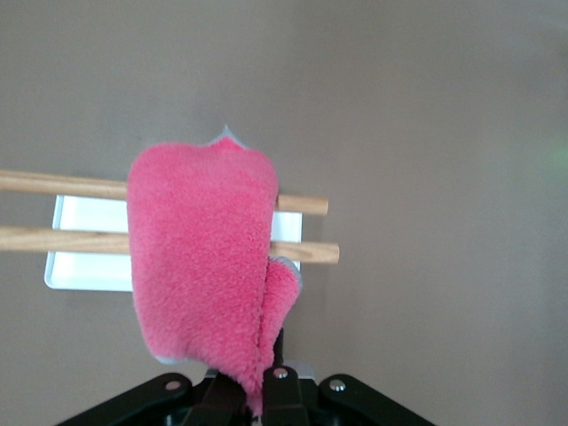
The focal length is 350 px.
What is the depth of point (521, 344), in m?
0.40
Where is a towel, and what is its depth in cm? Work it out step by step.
Pixel: (200, 253)
Edge pixels: (133, 288), (292, 267)
Size in pixels = sqrt((292 - 133)**2 + (288 - 267)**2) = 160 px
Real size ~ 6.6 cm
Distance = focal length * real size / size in pixels = 350 * 6.6 / 160 = 14.4 cm
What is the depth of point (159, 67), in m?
0.36
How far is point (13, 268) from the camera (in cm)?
30.5
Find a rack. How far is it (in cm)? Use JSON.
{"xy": [306, 252], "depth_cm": 23.0}
